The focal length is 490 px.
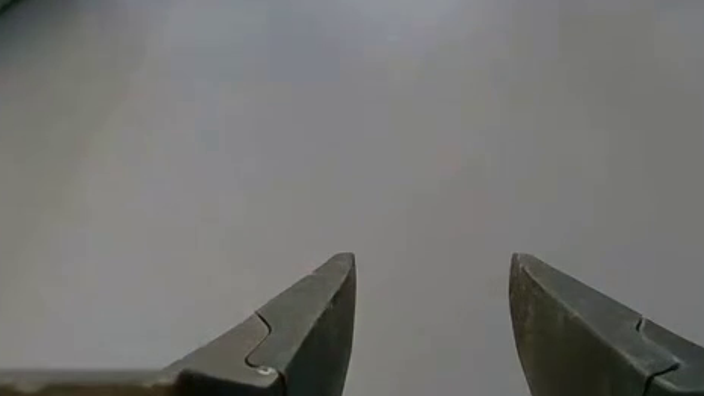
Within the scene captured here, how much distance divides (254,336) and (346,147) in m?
0.225

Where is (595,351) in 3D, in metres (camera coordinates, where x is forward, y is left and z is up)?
(0.067, -0.035, -0.022)

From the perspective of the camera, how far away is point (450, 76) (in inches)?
11.59

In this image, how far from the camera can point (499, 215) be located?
260 mm

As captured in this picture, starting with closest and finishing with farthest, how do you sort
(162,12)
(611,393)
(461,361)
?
(611,393), (461,361), (162,12)

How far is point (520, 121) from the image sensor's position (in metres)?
0.278

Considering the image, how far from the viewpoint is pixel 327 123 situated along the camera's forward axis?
0.968 ft

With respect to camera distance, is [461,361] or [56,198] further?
[56,198]

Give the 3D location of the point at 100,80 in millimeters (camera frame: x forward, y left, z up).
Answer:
(330, 163, 76)

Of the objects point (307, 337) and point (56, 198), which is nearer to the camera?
point (307, 337)

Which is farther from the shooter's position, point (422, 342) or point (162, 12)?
point (162, 12)

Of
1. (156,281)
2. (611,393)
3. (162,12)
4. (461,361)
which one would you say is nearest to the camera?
(611,393)

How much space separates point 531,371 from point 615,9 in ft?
0.941

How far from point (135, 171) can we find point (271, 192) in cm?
8.6

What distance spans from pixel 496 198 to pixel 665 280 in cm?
9.4

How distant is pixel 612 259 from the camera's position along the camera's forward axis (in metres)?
0.243

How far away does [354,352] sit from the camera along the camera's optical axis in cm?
24.8

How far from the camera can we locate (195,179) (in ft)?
0.965

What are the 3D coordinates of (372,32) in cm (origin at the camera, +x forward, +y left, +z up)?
(31.4, -1.4, 10.7)

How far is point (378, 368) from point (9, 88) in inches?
11.80

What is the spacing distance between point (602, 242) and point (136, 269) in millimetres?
252

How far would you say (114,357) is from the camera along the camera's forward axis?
0.871 ft

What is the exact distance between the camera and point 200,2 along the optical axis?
13.45 inches
